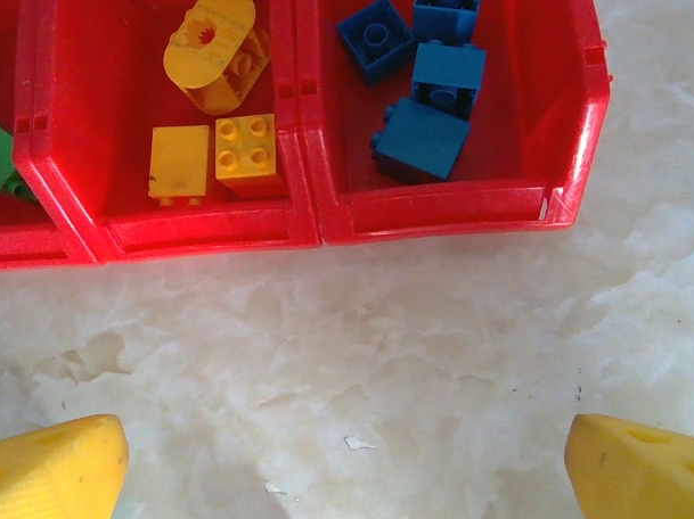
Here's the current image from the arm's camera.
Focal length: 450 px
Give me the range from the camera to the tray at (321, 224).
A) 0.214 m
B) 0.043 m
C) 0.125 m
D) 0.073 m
A

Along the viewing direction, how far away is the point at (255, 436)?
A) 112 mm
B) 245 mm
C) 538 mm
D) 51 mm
B

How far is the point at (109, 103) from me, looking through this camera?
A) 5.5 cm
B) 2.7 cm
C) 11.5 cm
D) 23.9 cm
D

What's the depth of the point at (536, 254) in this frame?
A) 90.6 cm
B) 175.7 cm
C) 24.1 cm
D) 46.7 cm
C

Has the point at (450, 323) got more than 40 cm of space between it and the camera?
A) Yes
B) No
B

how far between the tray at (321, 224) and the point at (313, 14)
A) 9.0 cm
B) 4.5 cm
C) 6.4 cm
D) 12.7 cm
A

